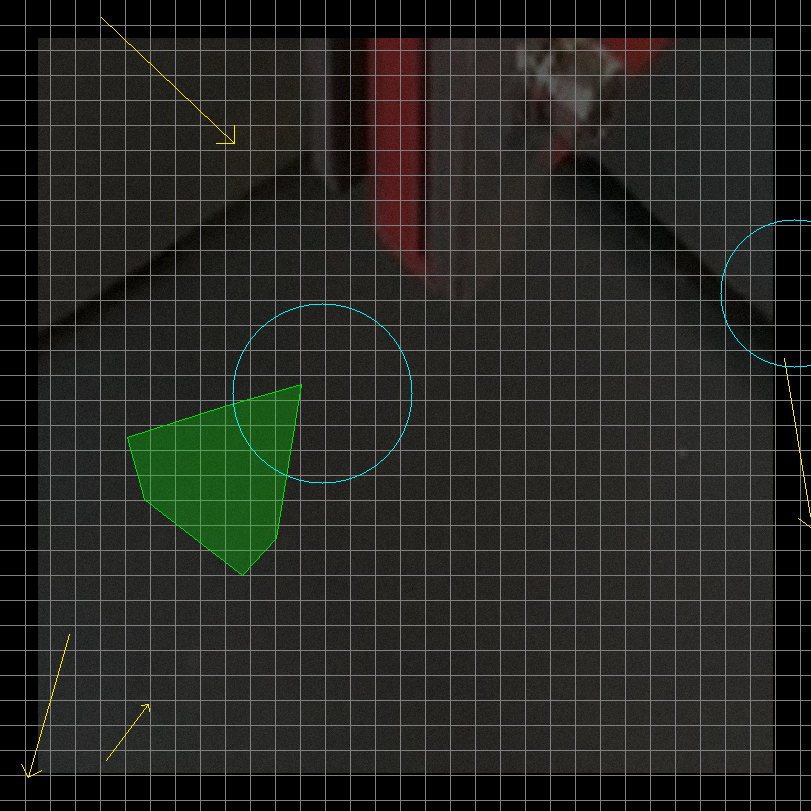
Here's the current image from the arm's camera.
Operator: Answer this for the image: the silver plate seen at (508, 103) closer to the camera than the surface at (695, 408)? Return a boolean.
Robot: true
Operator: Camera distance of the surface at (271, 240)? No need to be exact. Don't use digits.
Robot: twelve inches
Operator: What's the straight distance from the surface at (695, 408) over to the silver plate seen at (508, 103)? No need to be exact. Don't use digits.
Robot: seven inches
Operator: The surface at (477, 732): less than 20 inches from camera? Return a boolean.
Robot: true
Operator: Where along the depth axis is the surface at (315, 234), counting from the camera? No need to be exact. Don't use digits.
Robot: twelve inches
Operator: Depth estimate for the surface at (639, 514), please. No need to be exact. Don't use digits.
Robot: ten inches
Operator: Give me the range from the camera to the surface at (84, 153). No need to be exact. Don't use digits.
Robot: eleven inches
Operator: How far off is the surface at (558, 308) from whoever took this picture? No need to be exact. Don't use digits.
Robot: twelve inches
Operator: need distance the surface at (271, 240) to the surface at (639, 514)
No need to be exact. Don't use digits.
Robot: five inches
